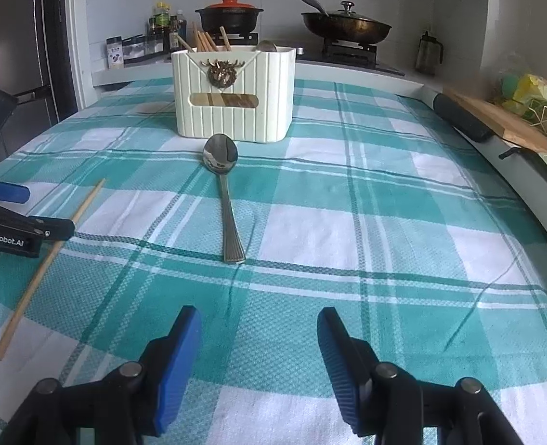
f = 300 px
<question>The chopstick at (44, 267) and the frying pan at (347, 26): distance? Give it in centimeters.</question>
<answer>About 99.1 cm</answer>
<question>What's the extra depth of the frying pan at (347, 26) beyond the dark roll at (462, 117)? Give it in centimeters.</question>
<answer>About 30.3 cm</answer>
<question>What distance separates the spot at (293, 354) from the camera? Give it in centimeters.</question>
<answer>About 15.9 cm</answer>
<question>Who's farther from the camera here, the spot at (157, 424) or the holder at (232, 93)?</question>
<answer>The holder at (232, 93)</answer>
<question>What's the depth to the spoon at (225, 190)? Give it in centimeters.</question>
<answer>About 29.2 cm</answer>
